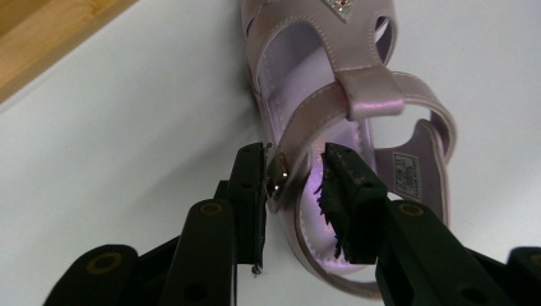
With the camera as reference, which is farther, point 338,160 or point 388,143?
point 388,143

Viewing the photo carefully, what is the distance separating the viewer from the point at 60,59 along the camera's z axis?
0.149 metres

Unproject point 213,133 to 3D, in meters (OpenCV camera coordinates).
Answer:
(-0.031, -0.011, 0.152)

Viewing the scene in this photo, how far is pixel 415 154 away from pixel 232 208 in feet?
0.218

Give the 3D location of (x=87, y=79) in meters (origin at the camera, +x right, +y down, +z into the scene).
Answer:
(-0.100, -0.040, 0.150)

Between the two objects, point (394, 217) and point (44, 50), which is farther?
point (44, 50)

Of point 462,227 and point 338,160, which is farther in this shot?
point 462,227

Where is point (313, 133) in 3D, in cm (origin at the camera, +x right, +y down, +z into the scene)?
(1.2, -0.6, 8.0)

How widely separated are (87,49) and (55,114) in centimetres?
4.0

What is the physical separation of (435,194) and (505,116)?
10.8 centimetres

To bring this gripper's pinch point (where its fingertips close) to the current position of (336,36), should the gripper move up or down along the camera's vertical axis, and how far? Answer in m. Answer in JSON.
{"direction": "up", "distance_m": 0.042}

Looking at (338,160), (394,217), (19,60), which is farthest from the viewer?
(19,60)

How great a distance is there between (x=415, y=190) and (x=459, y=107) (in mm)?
88

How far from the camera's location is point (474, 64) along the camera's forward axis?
6.15 inches

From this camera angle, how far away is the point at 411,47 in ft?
0.508

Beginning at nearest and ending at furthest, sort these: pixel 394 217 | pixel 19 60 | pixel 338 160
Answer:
pixel 394 217 → pixel 338 160 → pixel 19 60

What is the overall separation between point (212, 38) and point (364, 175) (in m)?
0.115

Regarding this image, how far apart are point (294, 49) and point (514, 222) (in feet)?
0.524

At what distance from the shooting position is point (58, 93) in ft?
0.491

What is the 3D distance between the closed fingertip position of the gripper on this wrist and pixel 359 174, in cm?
3.5

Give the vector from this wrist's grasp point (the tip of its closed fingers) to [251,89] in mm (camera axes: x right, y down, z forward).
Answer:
(-20, -42, 36)

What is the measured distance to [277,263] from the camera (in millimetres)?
154

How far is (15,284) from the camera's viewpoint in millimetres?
150

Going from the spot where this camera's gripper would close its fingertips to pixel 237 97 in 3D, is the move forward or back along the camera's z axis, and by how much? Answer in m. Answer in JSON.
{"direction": "forward", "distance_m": 0.039}

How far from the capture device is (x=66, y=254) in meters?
0.151

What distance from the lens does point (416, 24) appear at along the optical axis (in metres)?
0.155

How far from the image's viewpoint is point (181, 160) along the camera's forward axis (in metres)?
0.152
